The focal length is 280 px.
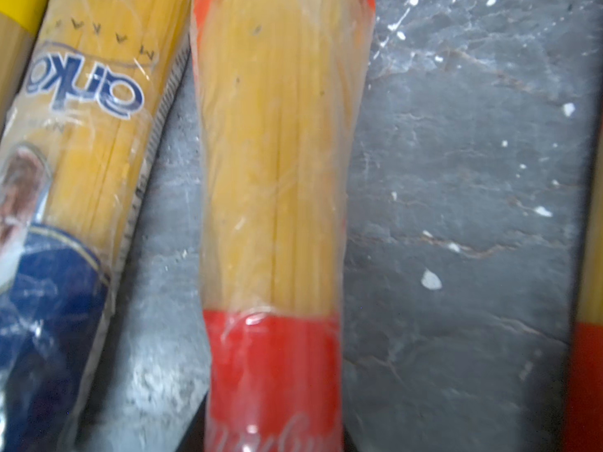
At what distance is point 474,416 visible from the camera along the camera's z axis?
0.116 metres

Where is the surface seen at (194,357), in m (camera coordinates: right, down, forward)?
(-0.045, 0.052, 0.110)

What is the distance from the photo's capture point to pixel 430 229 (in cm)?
12.9

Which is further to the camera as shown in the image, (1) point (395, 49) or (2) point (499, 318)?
(1) point (395, 49)

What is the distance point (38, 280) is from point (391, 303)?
0.134 metres

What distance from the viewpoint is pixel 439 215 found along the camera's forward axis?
130 mm

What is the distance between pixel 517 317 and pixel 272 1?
142 mm

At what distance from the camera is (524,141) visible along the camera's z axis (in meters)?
0.138

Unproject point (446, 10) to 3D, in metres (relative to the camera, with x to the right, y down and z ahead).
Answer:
(0.071, -0.100, 0.149)

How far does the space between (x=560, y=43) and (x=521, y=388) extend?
14.6cm

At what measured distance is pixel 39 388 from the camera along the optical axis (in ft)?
0.263

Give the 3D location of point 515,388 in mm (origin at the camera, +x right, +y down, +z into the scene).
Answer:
(82, 59, 119)

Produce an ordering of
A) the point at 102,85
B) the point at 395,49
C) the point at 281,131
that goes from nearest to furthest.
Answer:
the point at 281,131 → the point at 102,85 → the point at 395,49

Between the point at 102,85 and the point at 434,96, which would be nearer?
the point at 102,85

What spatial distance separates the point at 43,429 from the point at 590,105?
0.249 metres

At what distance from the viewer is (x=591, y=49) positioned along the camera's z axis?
0.485 ft

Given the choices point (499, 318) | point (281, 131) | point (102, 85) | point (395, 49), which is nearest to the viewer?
point (281, 131)

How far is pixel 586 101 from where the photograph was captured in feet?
0.469

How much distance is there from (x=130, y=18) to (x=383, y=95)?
11.6 centimetres

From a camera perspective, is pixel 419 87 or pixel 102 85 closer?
pixel 102 85

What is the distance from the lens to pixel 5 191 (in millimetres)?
89

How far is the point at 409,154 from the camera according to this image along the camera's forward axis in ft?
0.441

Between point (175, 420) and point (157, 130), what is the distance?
0.116 metres
